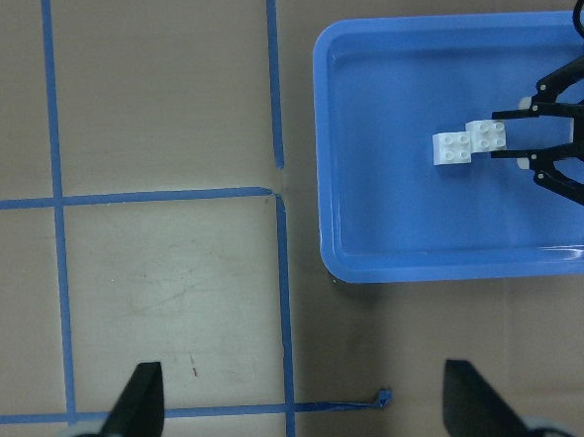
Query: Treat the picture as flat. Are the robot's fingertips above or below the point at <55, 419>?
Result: In the picture, the robot's fingertips are above the point at <55, 419>.
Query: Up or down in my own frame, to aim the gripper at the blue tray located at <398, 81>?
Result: For pointing at the blue tray located at <398, 81>, the required vertical shift in the gripper's frame is up.
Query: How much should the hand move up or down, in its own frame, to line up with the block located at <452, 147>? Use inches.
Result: The TCP, moving up or down in the tool frame to center on the block located at <452, 147>, needs to go 3 inches up.
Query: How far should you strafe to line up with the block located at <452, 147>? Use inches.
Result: 7 inches to the right to line up with the block located at <452, 147>.
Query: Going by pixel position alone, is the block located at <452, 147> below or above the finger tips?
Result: In the image, the block located at <452, 147> is above the finger tips.
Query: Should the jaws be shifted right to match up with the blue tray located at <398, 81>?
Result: yes
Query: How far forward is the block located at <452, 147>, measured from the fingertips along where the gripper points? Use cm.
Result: 32 centimetres more.
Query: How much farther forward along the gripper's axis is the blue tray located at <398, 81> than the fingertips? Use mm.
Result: Looks like 344 millimetres.
